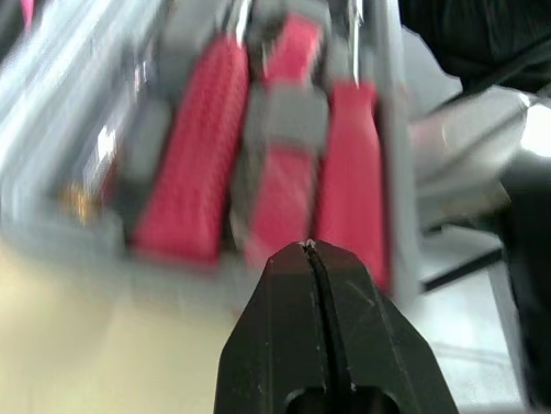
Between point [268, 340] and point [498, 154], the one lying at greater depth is point [498, 154].
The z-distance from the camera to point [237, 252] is 123 mm.
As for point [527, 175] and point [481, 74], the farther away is point [481, 74].
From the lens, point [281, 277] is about 74 mm away.
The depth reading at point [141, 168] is 129 mm.
